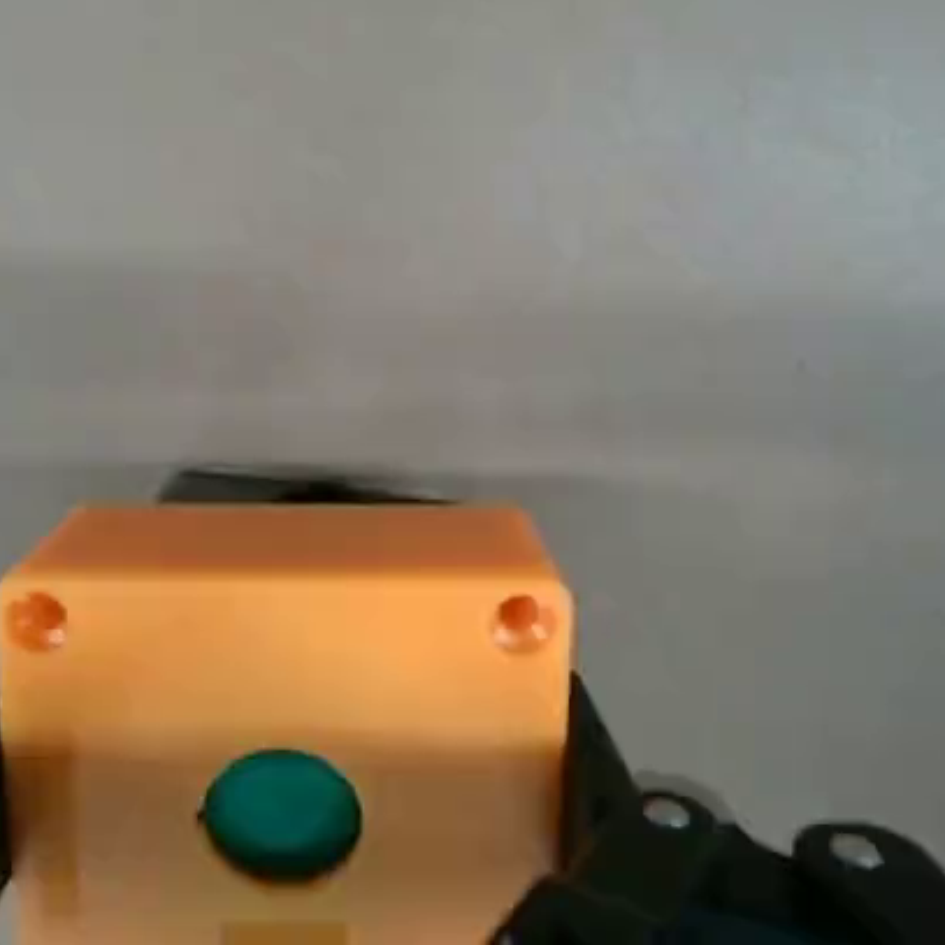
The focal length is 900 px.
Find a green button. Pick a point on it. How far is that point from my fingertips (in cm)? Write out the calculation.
Where the fingertips would meet: pixel (302, 693), depth ≈ 15.6 cm
Green button: pixel (277, 811), depth ≈ 12.0 cm
Forward = object depth - fingertip depth = 12.0 - 15.6 = -3.6 cm
Right of the fingertips ≈ -0.1 cm
Down from the fingertips ≈ 0.5 cm
Distance = √(forward² + right² + down²) = √((-3.6)² + (-0.1)² + 0.5²) = 3.6 cm
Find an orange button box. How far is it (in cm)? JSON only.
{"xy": [282, 646], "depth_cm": 11.7}
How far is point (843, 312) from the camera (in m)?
0.19
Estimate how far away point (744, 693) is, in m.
0.21
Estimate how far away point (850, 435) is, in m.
0.20
